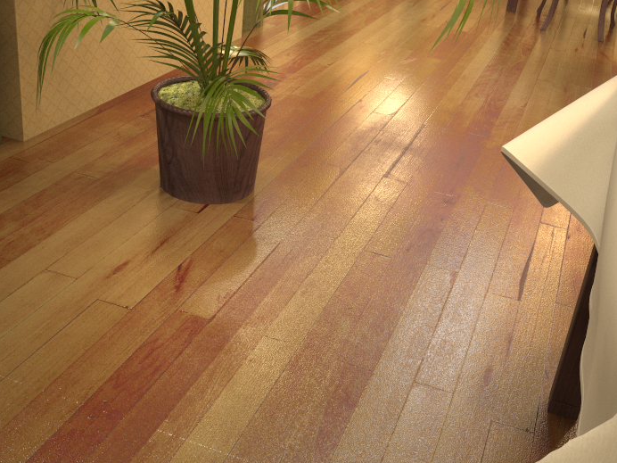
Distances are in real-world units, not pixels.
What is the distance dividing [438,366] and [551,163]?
0.62m

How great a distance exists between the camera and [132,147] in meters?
2.67

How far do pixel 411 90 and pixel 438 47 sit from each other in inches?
33.1

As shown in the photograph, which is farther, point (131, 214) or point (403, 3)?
point (403, 3)

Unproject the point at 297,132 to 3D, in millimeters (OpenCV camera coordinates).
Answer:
(-41, -369, 2938)

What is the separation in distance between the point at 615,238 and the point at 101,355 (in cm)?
119

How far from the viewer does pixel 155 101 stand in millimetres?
2256

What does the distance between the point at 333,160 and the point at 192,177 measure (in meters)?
0.61

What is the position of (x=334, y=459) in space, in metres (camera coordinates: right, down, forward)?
(0.05, 0.43, 1.50)

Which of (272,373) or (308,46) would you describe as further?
(308,46)

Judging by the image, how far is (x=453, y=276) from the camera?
213cm

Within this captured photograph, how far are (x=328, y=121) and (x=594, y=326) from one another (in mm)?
2260

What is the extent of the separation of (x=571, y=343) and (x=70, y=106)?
6.39ft

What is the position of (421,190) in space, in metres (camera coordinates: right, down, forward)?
(0.37, -0.14, 2.60)

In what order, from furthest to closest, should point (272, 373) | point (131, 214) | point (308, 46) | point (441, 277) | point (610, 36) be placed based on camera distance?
point (610, 36)
point (308, 46)
point (131, 214)
point (441, 277)
point (272, 373)

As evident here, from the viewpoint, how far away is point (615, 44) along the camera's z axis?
189 inches

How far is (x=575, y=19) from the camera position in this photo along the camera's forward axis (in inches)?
210

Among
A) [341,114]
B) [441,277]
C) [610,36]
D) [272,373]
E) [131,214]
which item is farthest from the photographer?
[610,36]

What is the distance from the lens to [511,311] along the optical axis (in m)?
2.00

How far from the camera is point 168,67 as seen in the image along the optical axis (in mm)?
3377

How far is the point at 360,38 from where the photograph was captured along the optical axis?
4231mm

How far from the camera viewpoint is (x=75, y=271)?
6.49 feet
